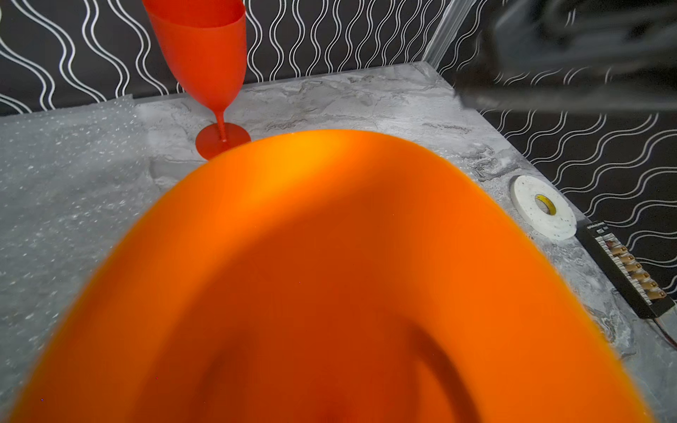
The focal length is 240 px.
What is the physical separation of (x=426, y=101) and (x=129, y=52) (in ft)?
1.753

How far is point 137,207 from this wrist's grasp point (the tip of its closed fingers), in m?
0.287

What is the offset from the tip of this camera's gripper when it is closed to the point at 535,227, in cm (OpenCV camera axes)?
(35.1, -0.9, 31.7)

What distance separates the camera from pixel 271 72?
17.11 inches

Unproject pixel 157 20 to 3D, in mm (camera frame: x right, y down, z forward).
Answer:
(-146, -140, 195)

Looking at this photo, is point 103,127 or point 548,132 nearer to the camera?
point 103,127

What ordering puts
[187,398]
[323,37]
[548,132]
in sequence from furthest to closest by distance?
[548,132] > [323,37] > [187,398]

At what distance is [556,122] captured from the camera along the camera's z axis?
489mm

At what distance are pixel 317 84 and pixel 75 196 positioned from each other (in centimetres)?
39.4

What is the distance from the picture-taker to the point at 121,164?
0.291 metres

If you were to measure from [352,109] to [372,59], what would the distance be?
179 mm

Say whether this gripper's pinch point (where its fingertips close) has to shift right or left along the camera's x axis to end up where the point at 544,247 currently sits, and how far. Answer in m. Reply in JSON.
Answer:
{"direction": "right", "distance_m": 0.352}

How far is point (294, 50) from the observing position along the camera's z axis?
43.0 cm

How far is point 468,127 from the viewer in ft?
1.733

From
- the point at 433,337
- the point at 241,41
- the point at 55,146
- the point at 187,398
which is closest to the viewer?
the point at 187,398

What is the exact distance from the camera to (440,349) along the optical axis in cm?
8.0

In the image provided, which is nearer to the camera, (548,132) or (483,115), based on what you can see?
(548,132)

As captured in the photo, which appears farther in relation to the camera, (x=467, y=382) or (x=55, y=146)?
(x=55, y=146)

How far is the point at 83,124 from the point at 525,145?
31.65 inches

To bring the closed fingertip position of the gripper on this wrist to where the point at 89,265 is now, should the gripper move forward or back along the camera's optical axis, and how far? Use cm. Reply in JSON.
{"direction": "forward", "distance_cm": 13.7}

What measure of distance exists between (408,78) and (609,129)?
0.386m

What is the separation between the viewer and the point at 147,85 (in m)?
0.349

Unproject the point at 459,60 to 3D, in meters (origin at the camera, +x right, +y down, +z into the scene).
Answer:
(0.333, -0.350, 0.625)

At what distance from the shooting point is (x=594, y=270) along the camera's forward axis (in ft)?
1.298

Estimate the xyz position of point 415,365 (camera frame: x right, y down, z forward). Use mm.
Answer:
(22, 42, 65)

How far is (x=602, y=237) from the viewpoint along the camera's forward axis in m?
0.417

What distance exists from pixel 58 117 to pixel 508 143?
789mm
